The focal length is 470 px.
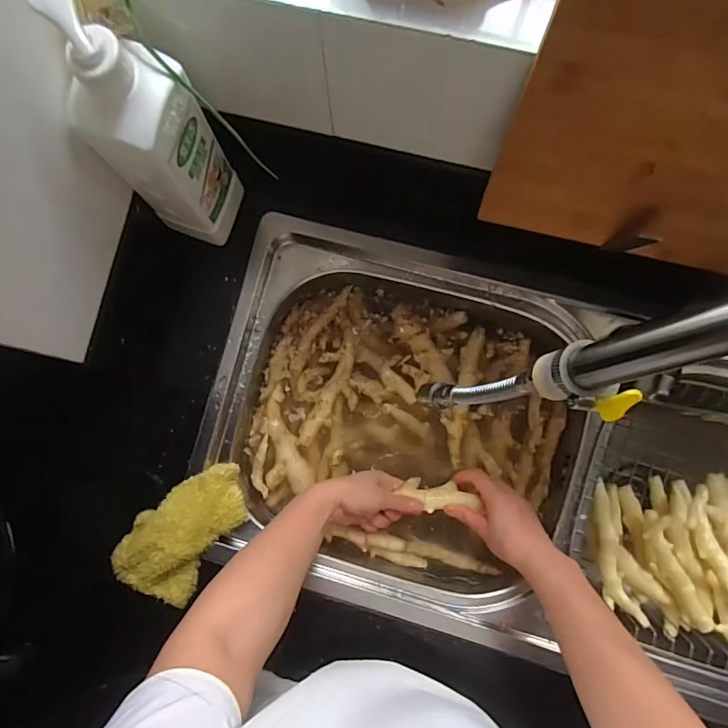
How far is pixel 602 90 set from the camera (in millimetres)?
350

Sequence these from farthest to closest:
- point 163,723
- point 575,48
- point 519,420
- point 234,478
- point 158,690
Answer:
point 519,420 → point 234,478 → point 575,48 → point 158,690 → point 163,723

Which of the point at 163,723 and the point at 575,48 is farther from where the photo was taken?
the point at 575,48

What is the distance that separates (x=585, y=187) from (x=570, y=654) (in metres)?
0.406

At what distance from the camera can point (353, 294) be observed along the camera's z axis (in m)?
0.629

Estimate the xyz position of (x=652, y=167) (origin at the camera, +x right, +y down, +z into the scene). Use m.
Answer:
(0.215, -0.145, 0.394)

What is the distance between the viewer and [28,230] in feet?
1.248

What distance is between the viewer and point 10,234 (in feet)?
1.197

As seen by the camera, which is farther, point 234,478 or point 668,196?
point 234,478

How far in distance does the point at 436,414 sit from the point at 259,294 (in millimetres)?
265

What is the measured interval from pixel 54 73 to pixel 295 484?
0.465m

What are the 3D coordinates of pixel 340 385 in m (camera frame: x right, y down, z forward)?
(-0.034, 0.031, 0.611)

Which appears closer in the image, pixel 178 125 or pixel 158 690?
pixel 158 690

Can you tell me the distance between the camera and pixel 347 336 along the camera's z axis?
2.037ft

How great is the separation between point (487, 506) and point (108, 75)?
522 millimetres

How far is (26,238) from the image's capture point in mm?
380

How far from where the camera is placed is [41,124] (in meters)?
0.371

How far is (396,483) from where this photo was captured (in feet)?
1.920

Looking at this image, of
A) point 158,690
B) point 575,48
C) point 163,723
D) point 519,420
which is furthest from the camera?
point 519,420

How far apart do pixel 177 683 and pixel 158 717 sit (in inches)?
1.35

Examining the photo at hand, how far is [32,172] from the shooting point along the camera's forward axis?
1.224 feet

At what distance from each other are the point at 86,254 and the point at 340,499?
360mm

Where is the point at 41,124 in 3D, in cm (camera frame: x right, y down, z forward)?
(-25.4, -18.4, 37.1)
